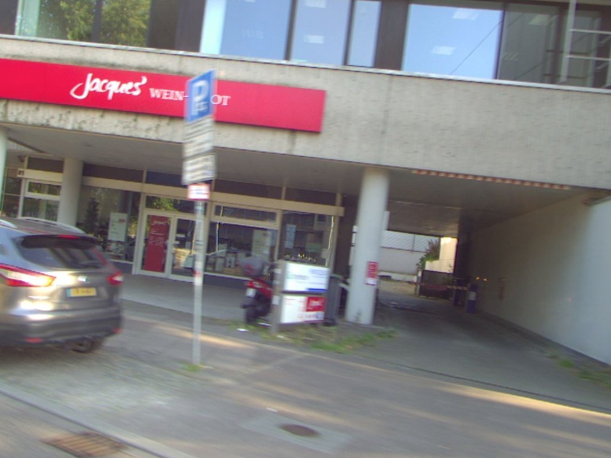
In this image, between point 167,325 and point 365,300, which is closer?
point 167,325

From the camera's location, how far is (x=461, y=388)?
26.0 ft

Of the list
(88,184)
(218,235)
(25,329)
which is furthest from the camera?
(218,235)

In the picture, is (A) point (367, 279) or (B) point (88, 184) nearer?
(A) point (367, 279)

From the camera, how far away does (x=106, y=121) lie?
12.9 meters

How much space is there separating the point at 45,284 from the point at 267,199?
1324cm

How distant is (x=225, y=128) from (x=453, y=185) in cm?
573

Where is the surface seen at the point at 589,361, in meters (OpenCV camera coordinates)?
(5.67, 2.59, 12.14)

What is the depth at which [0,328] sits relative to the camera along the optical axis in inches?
217

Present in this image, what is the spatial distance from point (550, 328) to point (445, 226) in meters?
11.8

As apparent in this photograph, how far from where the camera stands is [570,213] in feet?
47.8

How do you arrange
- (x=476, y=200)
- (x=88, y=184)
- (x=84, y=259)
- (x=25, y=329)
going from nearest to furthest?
1. (x=25, y=329)
2. (x=84, y=259)
3. (x=476, y=200)
4. (x=88, y=184)

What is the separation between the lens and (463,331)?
15778 mm

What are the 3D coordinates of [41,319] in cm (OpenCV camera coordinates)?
(-275, 90, 566)

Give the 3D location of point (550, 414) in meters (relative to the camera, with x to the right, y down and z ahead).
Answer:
(2.91, 2.16, 7.14)

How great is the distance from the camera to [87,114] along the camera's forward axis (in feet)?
42.5

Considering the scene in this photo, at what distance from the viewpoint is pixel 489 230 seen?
24069 millimetres

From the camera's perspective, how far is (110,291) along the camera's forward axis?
21.1ft

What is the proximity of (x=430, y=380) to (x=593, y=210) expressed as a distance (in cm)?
697

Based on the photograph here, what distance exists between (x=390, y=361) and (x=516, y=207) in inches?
392

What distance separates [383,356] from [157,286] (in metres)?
8.33

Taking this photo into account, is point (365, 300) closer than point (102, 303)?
No

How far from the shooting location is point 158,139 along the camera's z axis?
12.9 m
